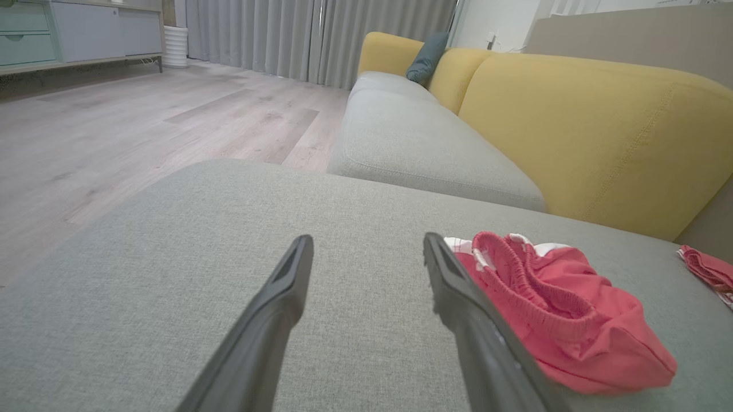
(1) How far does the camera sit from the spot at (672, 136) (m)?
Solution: Approx. 0.533 metres
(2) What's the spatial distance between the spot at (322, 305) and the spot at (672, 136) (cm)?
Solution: Approx. 76.1 centimetres
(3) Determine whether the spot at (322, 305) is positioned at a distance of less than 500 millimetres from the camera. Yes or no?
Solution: Yes
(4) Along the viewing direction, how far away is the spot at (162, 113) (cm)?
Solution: Approx. 158.9 centimetres
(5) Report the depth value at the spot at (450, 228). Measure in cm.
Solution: Approx. 37.2 centimetres
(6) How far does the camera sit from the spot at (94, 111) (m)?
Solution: Approx. 1.427 metres
